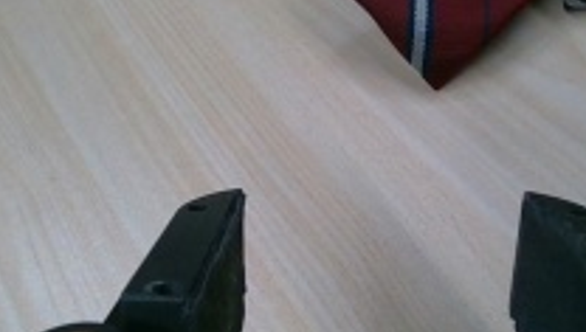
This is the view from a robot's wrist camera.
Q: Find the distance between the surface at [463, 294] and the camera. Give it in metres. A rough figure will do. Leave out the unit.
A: 0.15
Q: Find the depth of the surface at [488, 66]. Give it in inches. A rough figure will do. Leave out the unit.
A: 7
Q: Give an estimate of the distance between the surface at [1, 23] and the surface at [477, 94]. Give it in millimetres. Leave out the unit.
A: 177
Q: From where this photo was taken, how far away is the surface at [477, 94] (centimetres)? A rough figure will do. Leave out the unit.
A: 18
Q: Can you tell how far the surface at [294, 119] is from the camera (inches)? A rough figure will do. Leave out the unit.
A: 7
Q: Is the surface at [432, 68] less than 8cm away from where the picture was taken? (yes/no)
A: No
